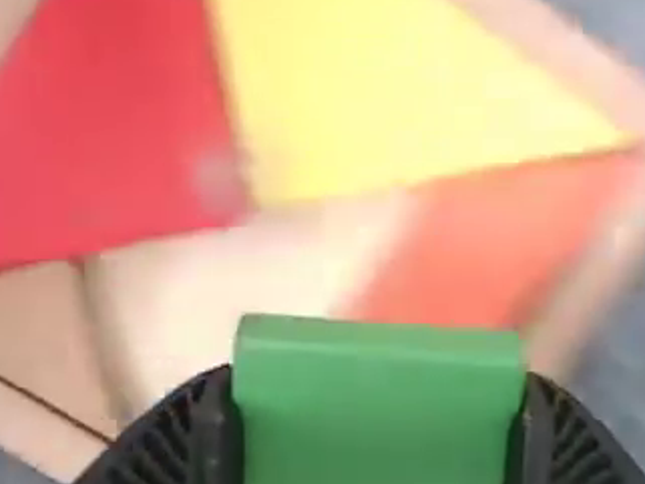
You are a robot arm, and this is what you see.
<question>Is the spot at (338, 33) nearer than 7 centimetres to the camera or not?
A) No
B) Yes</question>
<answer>A)</answer>
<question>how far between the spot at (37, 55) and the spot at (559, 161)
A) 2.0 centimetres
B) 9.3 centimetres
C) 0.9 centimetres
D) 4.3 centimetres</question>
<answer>B)</answer>
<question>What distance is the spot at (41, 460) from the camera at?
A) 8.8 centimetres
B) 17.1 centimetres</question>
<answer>B)</answer>
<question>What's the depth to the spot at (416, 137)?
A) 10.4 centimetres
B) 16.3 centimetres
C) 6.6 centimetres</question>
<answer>B)</answer>
